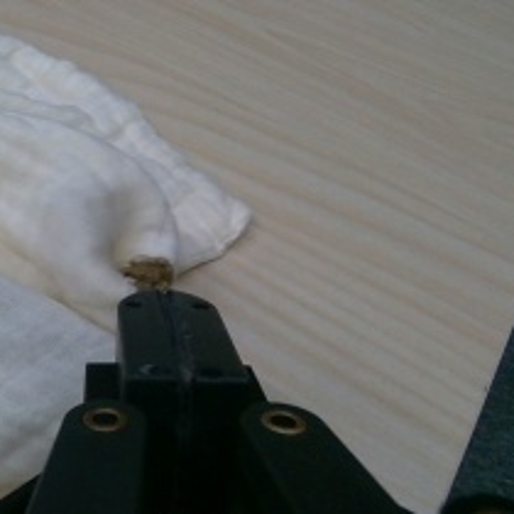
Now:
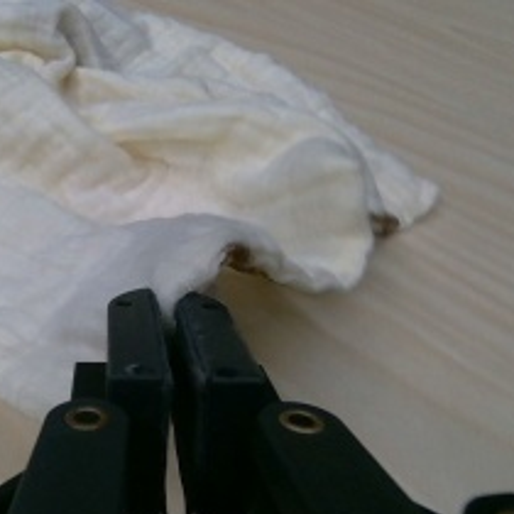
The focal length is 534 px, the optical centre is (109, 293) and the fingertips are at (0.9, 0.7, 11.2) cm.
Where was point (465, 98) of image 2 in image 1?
[281, 108]
